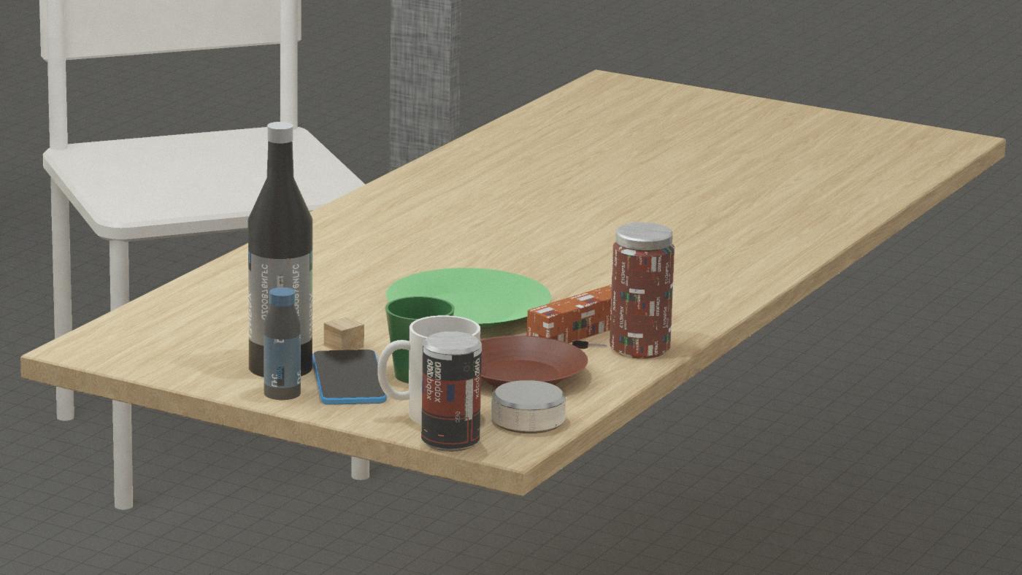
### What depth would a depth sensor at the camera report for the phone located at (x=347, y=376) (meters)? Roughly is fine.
3.9 m

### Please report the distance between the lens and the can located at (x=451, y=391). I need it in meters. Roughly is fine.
3.7 m

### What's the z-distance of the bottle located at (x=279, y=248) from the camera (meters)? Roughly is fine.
3.8 m

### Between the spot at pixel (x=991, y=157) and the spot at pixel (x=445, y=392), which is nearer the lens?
the spot at pixel (x=445, y=392)

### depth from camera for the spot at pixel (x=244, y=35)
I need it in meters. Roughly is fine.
5.3 m

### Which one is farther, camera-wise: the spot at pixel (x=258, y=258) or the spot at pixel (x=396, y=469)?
the spot at pixel (x=396, y=469)

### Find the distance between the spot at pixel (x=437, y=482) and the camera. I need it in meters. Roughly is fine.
5.1 m

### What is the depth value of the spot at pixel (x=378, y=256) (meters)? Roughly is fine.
4.3 m

